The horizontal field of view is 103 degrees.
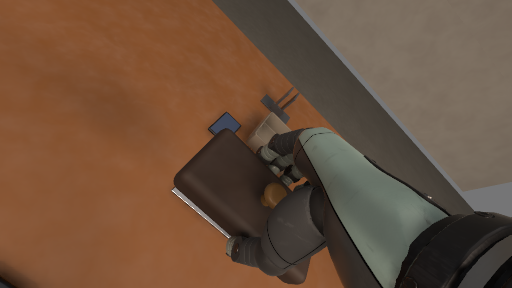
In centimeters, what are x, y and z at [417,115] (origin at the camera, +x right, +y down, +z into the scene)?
(334.0, -58.9, 427.1)

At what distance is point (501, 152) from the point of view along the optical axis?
402.0cm

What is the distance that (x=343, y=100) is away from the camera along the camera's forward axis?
323.5 centimetres

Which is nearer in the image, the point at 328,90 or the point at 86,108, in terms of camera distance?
the point at 86,108

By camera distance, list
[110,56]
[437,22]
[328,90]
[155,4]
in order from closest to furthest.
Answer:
[110,56]
[155,4]
[328,90]
[437,22]

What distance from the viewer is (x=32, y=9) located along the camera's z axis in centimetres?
41.7

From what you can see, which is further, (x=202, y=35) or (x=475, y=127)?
(x=475, y=127)

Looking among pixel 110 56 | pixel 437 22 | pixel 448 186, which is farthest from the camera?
pixel 448 186

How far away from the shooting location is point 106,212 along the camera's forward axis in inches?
13.52

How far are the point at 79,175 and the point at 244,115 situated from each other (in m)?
0.407

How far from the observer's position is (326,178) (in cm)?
9.5

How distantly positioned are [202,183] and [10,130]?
38.5cm

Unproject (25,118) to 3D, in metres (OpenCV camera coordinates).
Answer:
(-0.377, -0.042, 0.337)

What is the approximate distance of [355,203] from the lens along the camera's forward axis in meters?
0.076

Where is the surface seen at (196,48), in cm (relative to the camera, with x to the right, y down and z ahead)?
(-18.3, -29.3, 63.5)

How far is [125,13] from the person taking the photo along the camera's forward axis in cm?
54.2

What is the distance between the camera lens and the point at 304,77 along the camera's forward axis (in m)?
2.832

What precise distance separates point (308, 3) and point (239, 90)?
4250 millimetres

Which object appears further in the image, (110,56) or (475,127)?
(475,127)

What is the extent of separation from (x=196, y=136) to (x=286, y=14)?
146.12 inches

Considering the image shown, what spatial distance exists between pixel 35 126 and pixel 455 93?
536.3 cm

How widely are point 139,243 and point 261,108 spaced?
0.490m

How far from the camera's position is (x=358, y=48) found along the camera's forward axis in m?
4.016
